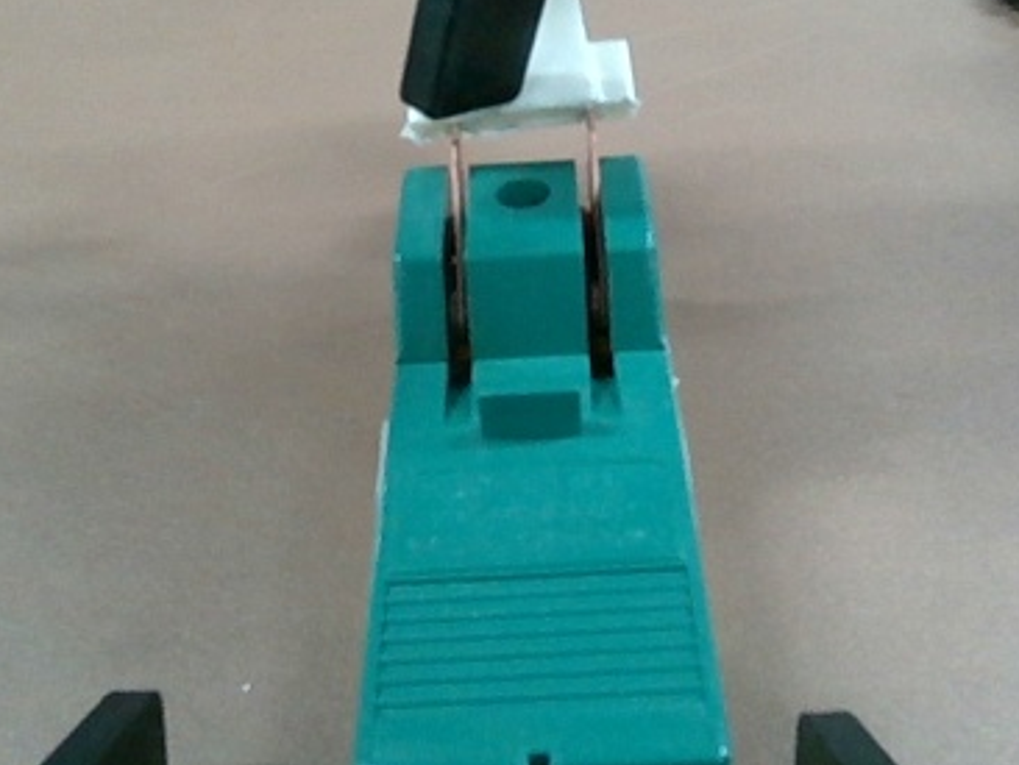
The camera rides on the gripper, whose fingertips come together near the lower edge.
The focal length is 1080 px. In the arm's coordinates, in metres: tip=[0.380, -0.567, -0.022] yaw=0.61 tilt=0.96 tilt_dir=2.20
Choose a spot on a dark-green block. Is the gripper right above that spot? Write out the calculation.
Dark-green block: pixel (538, 593)
Going straight down, the gripper lands at: (486, 759)
Gap right in the image ≈ 0.010 m
Gap up in the image ≈ -0.001 m
Image right, in the arm's axes = (cos(yaw), sin(yaw)) = (cos(0.61), sin(0.61)) = (0.820, 0.573)
Image up, in the arm's axes = (-sin(yaw), cos(yaw)) = (-0.573, 0.820)
Move = gap right × image right + gap up × image up = 0.010 × (0.820, 0.573) + (-0.001) × (-0.573, 0.820) = (0.009, 0.005) m
Target = tip + move = (0.380, -0.567) + (0.009, 0.005) = (0.389, -0.562) m
Length of the move = √(0.009² + 0.005²) = 0.010 m
Lined up (within 0.02 m)? 0.010 < 0.02, so yes
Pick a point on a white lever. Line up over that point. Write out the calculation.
White lever: pixel (586, 93)
Going straight down, the gripper lands at: (486, 759)
Gap right in the image ≈ 0.020 m
Gap up in the image ≈ 0.093 m
Image right, in the arm's axes = (cos(yaw), sin(yaw)) = (cos(0.61), sin(0.61)) = (0.820, 0.573)
Image up, in the arm's axes = (-sin(yaw), cos(yaw)) = (-0.573, 0.820)
Move = gap right × image right + gap up × image up = 0.020 × (0.820, 0.573) + 0.093 × (-0.573, 0.820) = (-0.037, 0.088) m
Target = tip + move = (0.380, -0.567) + (-0.037, 0.088) = (0.343, -0.479) m
Length of the move = √((-0.037)² + 0.088²) = 0.095 m
Lined up to begin with (within 0.02 m)? 0.095 ≥ 0.02, so no
